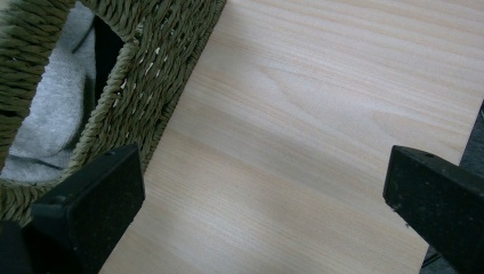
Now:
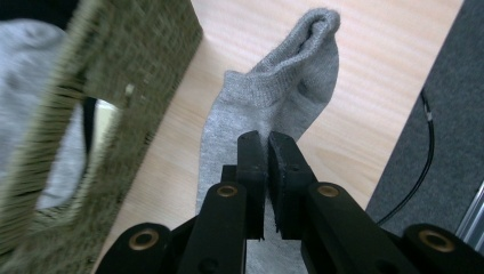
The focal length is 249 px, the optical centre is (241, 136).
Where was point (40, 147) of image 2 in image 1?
[10, 44]
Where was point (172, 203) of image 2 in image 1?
[194, 187]
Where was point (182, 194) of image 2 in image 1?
[205, 176]
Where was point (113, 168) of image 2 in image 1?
[122, 129]
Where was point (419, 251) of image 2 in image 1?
on the gripper
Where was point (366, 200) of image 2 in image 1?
hidden
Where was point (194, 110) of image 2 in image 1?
[219, 77]
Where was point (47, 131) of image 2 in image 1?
[20, 24]
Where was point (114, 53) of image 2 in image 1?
out of view
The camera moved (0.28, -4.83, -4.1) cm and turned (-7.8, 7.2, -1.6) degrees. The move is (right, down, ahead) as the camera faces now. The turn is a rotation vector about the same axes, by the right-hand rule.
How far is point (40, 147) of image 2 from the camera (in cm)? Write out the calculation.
Match in image 1: (10, 44)
Lens distortion: small
Without the rotation = (10, 44) rotated by (7.8, -7.2, 1.6) degrees = (-73, -23)
Shift in y = -23 − 147 = -170 px
Pixels from centre = -23 − 136 = -159 px
Depth = (focal length × move down − pixels from centre × move ahead) ÷ shift = (249 × (-4.83) − (-159) × (-4.1)) ÷ (-170) = (-1202.67 − 651.9) ÷ (-170) = -1854.57 ÷ (-170) = 10.9 cm
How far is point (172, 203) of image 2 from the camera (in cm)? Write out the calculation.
Match in image 1: (194, 187)
Lens distortion: small
Without the rotation = (194, 187) rotated by (7.8, -7.2, 1.6) degrees = (161, 152)
Shift in y = 152 − 203 = -51 px
Pixels from centre = 152 − 136 = 16 px
Depth = (focal length × move down − pixels from centre × move ahead) ÷ shift = (249 × (-4.83) − 16 × (-4.1)) ÷ (-51) = (-1202.67 − (-65.6)) ÷ (-51) = -1137.07 ÷ (-51) = 22.3 cm
